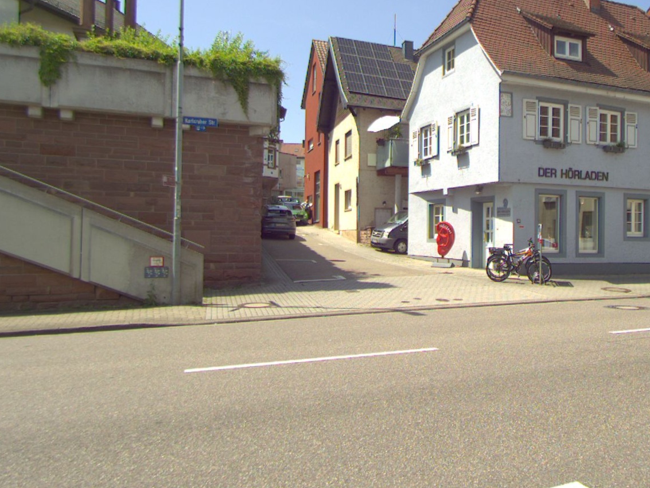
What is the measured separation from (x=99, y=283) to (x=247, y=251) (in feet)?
14.3

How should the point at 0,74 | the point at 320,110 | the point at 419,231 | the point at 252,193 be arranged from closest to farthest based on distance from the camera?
the point at 0,74, the point at 252,193, the point at 419,231, the point at 320,110

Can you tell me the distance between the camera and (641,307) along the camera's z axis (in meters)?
10.4

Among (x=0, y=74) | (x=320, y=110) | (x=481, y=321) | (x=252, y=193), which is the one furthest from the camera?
(x=320, y=110)

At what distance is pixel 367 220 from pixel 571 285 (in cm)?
1523

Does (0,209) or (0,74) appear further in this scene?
(0,74)

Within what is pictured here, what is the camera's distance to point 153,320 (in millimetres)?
9705

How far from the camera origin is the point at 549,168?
1679 centimetres

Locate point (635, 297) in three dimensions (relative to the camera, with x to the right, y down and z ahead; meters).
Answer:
(7.19, 1.20, 12.45)

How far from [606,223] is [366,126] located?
41.9ft

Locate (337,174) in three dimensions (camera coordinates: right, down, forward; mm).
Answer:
(731, -3849, 32568)

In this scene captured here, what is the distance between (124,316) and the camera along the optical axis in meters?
10.1

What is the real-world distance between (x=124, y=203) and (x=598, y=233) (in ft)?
46.2

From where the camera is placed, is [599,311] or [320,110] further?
[320,110]

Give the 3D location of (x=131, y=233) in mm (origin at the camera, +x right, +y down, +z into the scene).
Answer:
(-3688, -213, 11325)

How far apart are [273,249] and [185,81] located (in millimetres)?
9901

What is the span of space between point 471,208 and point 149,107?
10.4 metres

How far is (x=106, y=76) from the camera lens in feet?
43.8

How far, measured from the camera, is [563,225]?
56.3 ft

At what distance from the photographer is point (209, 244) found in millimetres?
14583

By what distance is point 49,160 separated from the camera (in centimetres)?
1344

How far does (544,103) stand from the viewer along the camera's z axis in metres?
16.8

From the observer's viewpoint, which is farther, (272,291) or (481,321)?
(272,291)
